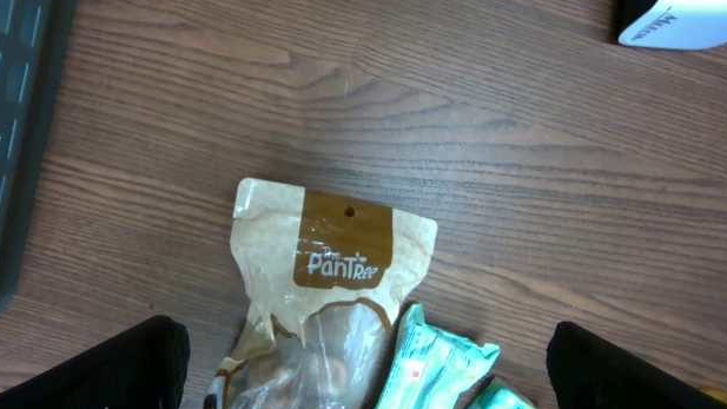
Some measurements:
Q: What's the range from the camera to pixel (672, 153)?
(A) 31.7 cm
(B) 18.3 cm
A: (A)
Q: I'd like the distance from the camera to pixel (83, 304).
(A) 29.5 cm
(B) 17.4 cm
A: (A)
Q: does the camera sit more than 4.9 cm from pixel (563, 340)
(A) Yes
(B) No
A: (A)
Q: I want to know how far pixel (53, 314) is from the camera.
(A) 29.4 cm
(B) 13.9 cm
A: (A)
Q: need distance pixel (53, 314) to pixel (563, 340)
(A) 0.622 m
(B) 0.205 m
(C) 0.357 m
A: (C)
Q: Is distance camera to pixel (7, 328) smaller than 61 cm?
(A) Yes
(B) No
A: (A)
